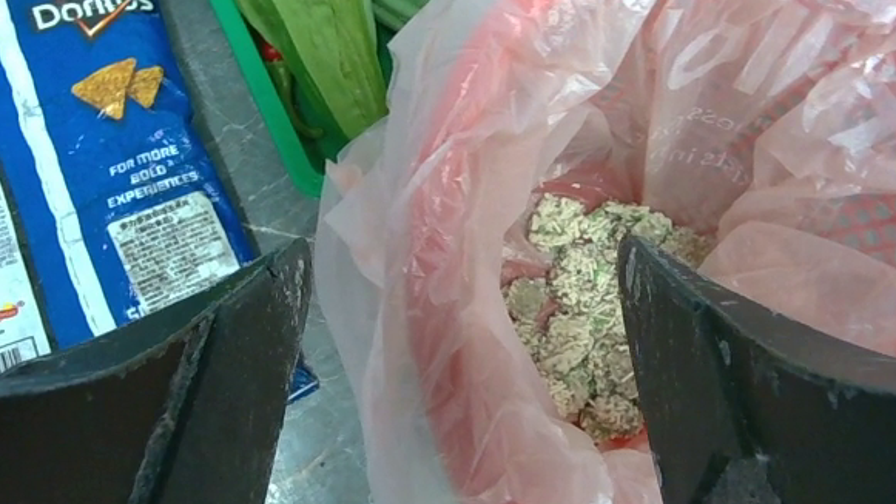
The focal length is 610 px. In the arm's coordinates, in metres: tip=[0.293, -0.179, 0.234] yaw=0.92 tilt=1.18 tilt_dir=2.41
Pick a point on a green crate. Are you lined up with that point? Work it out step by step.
Green crate: at (299, 153)
Where the gripper would land if it went straight down: (461, 257)
Offset right in the picture ≈ -0.055 m
Offset up in the picture ≈ 0.077 m
Picture right, in the arm's axes = (cos(yaw), sin(yaw)) = (cos(0.92), sin(0.92)) = (0.606, 0.796)
Picture up, in the arm's axes = (-sin(yaw), cos(yaw)) = (-0.796, 0.606)
Move = offset right × picture right + offset up × picture up = -0.055 × (0.606, 0.796) + 0.077 × (-0.796, 0.606) = (-0.095, 0.003) m
Target = tip + move = (0.293, -0.179) + (-0.095, 0.003) = (0.198, -0.176) m
Length of the move = √((-0.095)² + 0.003²) = 0.095 m
Lined up (within 0.02 m)? 0.095 ≥ 0.02, so no
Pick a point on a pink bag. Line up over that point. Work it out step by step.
Pink bag: at (690, 53)
Where the gripper would land if it went straight down: (461, 257)
Offset right in the picture ≈ 0.109 m
Offset up in the picture ≈ 0.098 m
Picture right, in the arm's axes = (cos(yaw), sin(yaw)) = (cos(0.92), sin(0.92)) = (0.606, 0.796)
Picture up, in the arm's axes = (-sin(yaw), cos(yaw)) = (-0.796, 0.606)
Move = offset right × picture right + offset up × picture up = 0.109 × (0.606, 0.796) + 0.098 × (-0.796, 0.606) = (-0.012, 0.146) m
Target = tip + move = (0.293, -0.179) + (-0.012, 0.146) = (0.281, -0.033) m
Length of the move = √((-0.012)² + 0.146²) = 0.146 m
Lined up before moving (within 0.02 m)? 0.146 ≥ 0.02, so no
